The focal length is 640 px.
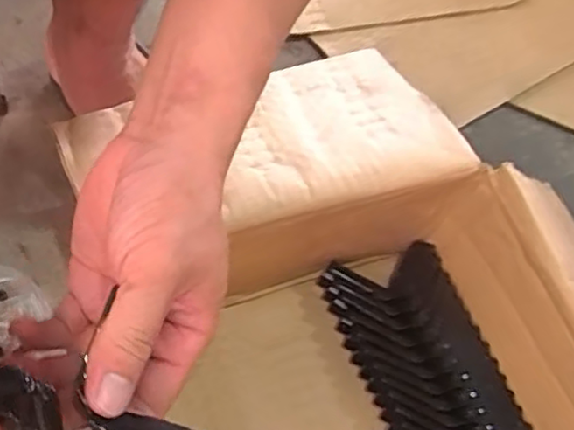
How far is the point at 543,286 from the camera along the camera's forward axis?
1.511 feet

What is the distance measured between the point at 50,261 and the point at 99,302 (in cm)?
22.9

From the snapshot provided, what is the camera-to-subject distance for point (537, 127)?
674 mm

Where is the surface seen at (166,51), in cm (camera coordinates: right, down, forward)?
(-5.9, -7.7, 30.9)

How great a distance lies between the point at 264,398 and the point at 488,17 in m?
0.446

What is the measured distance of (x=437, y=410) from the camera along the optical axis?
0.491 metres

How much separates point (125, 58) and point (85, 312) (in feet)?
0.833

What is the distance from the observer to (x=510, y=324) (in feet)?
1.641

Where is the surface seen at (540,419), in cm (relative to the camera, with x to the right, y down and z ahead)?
(17.0, 14.8, 49.5)

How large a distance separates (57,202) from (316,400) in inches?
10.78

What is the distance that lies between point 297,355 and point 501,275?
6.04 inches

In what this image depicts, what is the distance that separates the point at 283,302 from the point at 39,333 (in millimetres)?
269

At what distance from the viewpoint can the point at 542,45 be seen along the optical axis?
718 millimetres

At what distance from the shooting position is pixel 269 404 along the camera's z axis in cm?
49.0

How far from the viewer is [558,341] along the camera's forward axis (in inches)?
18.24

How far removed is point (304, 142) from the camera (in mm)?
459

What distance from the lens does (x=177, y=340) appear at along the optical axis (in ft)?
0.945

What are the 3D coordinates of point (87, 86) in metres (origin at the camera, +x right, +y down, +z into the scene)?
(-0.158, -0.100, 0.491)
